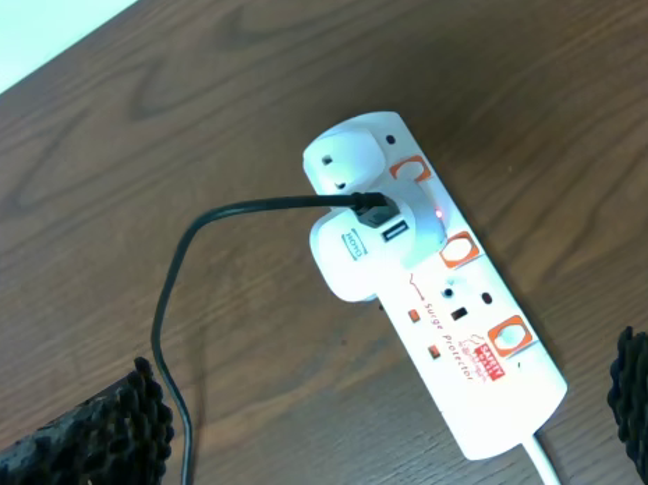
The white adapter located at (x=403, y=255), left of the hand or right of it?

right

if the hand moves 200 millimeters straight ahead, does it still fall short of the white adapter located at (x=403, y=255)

no

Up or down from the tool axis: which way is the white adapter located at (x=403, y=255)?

down

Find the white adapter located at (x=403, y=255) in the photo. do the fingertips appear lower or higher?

lower

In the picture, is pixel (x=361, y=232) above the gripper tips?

yes

